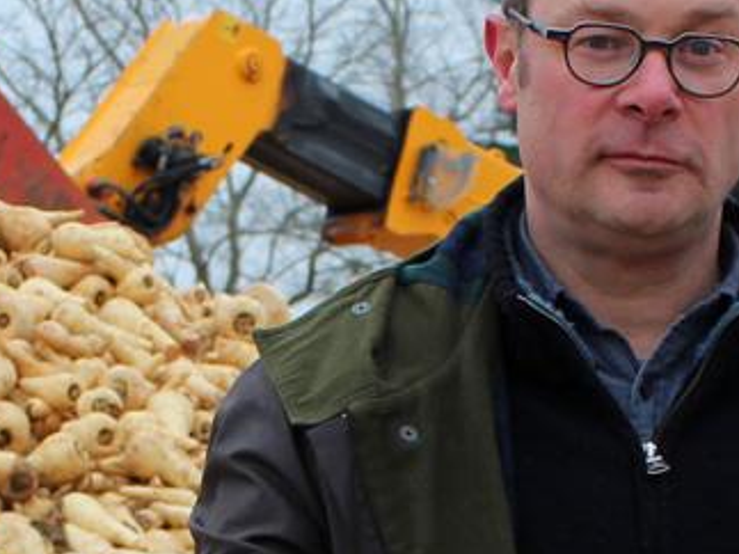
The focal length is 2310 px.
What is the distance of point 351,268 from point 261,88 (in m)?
13.8

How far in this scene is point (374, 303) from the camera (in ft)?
6.72

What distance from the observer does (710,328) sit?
2.01 m

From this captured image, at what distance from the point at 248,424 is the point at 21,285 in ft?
15.2

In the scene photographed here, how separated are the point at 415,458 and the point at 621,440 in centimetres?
18

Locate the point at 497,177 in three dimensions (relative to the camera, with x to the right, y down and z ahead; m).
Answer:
(0.51, -0.40, 9.27)

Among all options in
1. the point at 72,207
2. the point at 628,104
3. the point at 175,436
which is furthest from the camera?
the point at 72,207

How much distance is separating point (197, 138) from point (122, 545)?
2.96 metres

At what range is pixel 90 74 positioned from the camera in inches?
985

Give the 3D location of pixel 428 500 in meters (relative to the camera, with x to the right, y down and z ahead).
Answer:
(0.05, 0.19, 1.93)

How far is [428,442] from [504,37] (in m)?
0.39

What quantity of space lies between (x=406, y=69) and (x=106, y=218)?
17261mm

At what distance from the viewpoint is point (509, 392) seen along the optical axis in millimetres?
2011

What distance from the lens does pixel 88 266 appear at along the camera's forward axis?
678 cm

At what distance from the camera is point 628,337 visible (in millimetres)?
2016

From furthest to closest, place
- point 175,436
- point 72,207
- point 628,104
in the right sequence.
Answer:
1. point 72,207
2. point 175,436
3. point 628,104

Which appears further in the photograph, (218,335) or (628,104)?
(218,335)

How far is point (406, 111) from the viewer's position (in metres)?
8.98

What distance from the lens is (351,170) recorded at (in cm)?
878

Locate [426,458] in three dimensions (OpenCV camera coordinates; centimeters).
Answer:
(5, 15, 194)

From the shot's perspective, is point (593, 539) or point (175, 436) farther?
point (175, 436)

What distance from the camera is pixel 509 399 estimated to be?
201 cm

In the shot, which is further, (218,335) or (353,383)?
(218,335)
